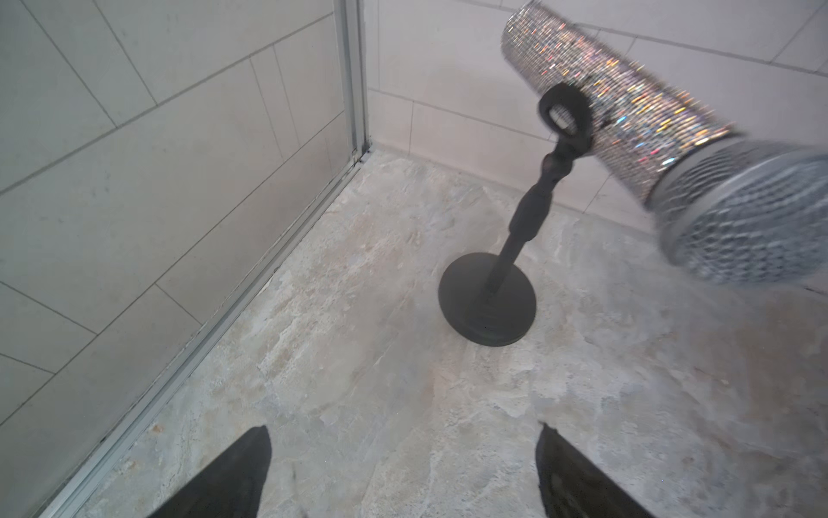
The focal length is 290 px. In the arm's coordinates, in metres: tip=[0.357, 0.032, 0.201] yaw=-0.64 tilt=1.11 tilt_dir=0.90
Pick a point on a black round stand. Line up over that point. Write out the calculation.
Black round stand: pixel (484, 292)
Where the gripper would land: (389, 476)
Gap right in the image ≈ 0.105 m
Gap up in the image ≈ 0.163 m
Image right, in the arm's axes = (cos(yaw), sin(yaw)) = (cos(-0.64), sin(-0.64)) = (0.802, -0.597)
Image up, in the arm's axes = (-sin(yaw), cos(yaw)) = (0.597, 0.802)
Move = gap right * image right + gap up * image up = 0.105 * (0.802, -0.597) + 0.163 * (0.597, 0.802) = (0.182, 0.068) m
Target = tip + move = (0.357, 0.032) + (0.182, 0.068) = (0.539, 0.100) m
Length of the move = sqrt(0.182^2 + 0.068^2) = 0.194 m
Lined up already (within 0.02 m)? 0.194 >= 0.02, so no
